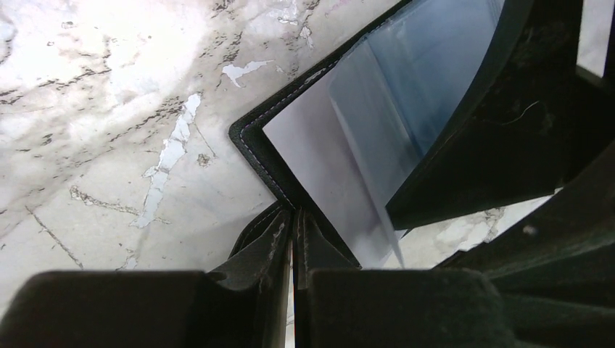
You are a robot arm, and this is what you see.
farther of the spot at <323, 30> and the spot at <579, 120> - The spot at <323, 30>
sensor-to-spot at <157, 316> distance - 3.1 centimeters
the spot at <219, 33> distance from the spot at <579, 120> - 13.6 centimeters
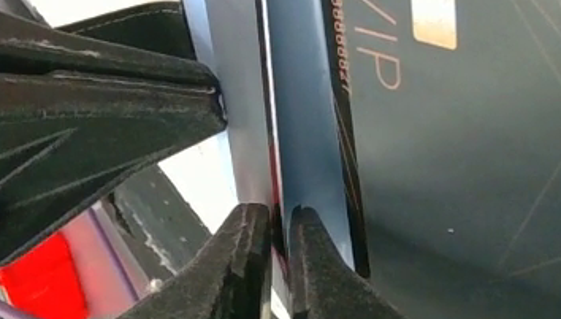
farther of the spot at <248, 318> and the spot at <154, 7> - The spot at <154, 7>
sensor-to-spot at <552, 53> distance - 8.2 centimeters
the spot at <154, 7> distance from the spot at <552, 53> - 14.1 centimeters
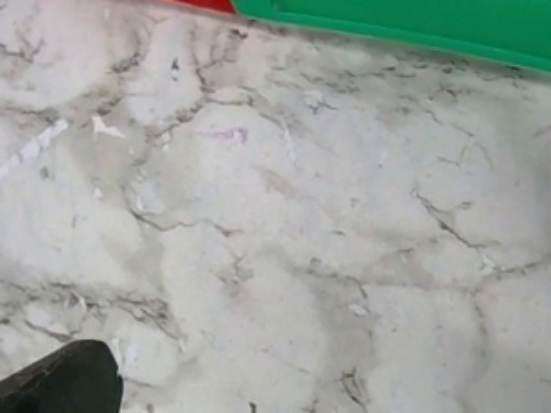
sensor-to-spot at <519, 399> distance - 24.0 centimeters
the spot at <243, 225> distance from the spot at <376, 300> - 6.0 centimeters
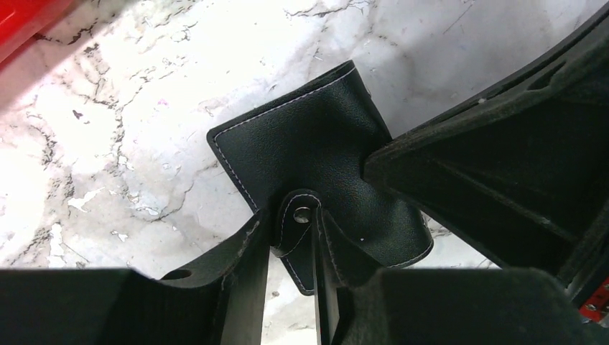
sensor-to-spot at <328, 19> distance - 13.8 centimeters
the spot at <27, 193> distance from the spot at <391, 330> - 19.3 centimeters
